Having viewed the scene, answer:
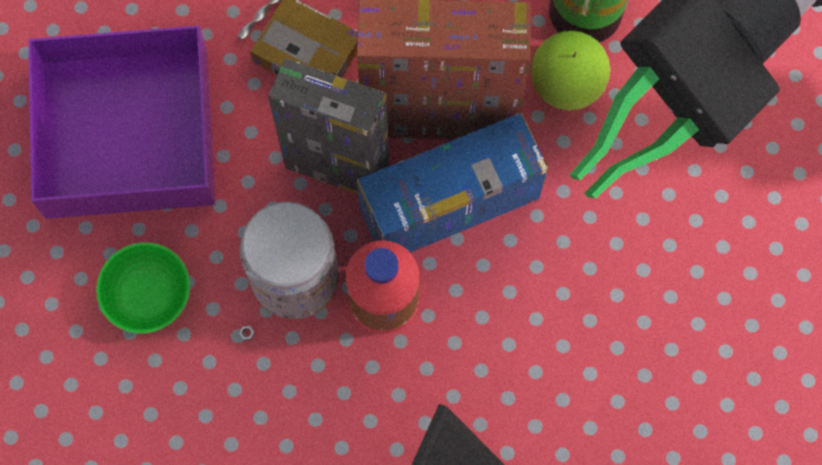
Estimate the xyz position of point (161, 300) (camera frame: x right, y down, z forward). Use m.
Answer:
(-0.242, 0.066, 1.475)

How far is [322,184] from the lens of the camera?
1.512m

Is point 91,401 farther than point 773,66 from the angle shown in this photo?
No

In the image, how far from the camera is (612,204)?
1.507 m

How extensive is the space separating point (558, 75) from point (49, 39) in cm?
49.8

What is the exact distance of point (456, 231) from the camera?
58.56 inches

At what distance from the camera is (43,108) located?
1.521 meters

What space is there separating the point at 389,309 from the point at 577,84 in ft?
0.968

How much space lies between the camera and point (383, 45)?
1.326 m

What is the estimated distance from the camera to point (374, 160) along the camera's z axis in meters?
1.405

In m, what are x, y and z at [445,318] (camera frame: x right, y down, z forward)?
(0.033, 0.083, 1.475)

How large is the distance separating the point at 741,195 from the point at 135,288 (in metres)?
0.603

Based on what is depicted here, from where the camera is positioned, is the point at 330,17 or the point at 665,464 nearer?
the point at 665,464

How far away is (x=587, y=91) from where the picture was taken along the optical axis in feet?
4.858

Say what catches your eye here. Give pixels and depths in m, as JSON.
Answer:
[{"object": "jar", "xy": [290, 260], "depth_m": 1.362}]

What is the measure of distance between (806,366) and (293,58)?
585mm

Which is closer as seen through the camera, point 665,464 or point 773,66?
point 665,464

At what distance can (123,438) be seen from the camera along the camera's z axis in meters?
1.442
